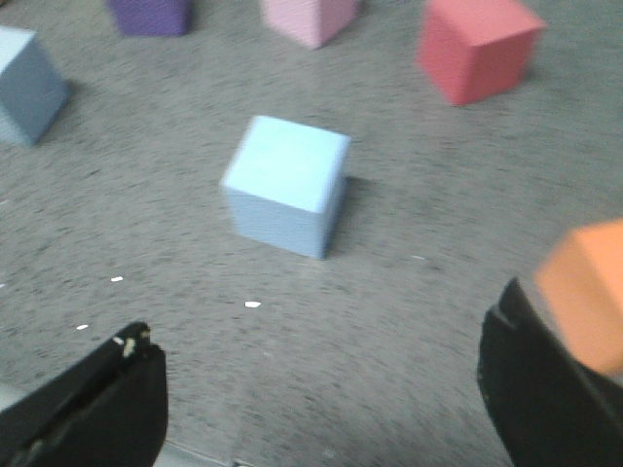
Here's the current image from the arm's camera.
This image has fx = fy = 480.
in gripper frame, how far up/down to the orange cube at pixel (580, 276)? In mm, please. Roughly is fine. down by 48
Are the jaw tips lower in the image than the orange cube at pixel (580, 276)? yes
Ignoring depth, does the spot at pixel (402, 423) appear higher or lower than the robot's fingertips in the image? lower
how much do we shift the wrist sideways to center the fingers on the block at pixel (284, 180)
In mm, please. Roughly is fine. left by 18
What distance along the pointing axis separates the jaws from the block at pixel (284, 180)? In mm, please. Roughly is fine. 171
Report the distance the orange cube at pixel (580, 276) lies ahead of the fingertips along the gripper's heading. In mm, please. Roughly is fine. 137
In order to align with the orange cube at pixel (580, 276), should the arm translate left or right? right
